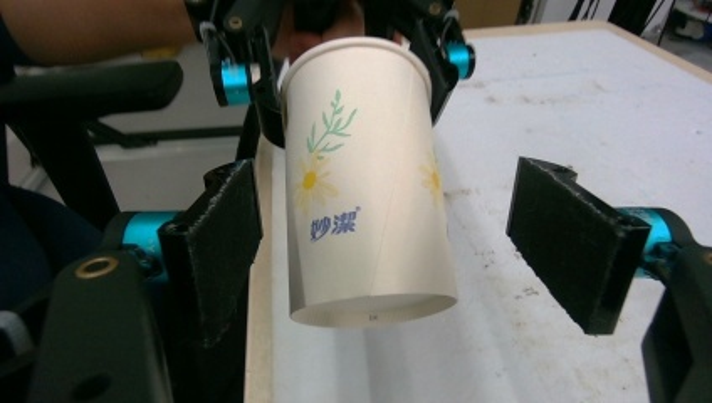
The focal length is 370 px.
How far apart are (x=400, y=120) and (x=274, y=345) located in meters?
0.16

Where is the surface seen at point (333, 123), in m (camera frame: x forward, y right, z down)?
(0.103, -0.006, -0.022)

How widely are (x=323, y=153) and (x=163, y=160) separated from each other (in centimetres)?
144.9

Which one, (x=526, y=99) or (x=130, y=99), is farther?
(x=526, y=99)

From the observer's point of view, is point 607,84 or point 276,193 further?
point 607,84

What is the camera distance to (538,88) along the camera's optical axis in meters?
0.42

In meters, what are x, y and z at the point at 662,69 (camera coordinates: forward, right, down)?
(0.452, 0.383, -0.164)

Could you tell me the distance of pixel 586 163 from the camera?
322mm

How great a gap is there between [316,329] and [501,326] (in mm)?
109

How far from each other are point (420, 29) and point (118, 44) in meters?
0.28

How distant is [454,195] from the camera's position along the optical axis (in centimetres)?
29.6

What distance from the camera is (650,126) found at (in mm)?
362

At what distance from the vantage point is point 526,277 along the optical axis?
9.36 inches

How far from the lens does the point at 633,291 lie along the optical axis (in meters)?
0.23

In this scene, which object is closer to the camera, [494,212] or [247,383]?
[247,383]

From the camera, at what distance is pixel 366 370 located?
198mm

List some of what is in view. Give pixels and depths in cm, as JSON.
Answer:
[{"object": "cup", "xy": [361, 209], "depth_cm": 9.3}]

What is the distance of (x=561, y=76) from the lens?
0.45 meters
